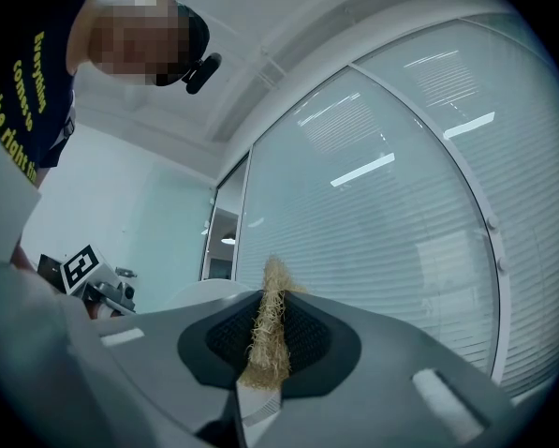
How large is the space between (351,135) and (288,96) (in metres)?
1.00

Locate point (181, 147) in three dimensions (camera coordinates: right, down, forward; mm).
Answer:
(-1470, -1146, 1699)

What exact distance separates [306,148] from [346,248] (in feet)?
1.79

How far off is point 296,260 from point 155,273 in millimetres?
1447

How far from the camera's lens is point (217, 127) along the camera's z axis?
1916mm

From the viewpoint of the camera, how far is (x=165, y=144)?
1525mm

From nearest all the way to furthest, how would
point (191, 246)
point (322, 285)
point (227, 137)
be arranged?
1. point (322, 285)
2. point (191, 246)
3. point (227, 137)

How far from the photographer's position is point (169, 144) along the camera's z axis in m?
1.57

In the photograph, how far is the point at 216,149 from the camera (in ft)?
7.01

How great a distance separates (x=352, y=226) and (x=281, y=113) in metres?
1.13

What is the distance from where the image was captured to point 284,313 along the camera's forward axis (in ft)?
0.30

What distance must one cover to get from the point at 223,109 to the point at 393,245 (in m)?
2.45

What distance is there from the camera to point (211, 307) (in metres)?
0.07

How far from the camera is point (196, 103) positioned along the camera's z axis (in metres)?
1.61

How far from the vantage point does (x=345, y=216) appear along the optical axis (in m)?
0.44

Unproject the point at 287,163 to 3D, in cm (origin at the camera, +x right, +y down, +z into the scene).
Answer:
(4.9, -34.2, 76.1)

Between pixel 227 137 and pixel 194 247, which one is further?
pixel 227 137

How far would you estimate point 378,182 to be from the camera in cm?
38.5

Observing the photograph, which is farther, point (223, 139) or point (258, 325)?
point (223, 139)

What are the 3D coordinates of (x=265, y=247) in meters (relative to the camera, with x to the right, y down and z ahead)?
(-0.071, 0.121, 0.702)

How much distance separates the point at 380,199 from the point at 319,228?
0.744ft

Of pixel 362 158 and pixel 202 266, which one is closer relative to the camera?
pixel 362 158

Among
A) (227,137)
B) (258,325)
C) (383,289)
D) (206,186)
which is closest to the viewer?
(258,325)
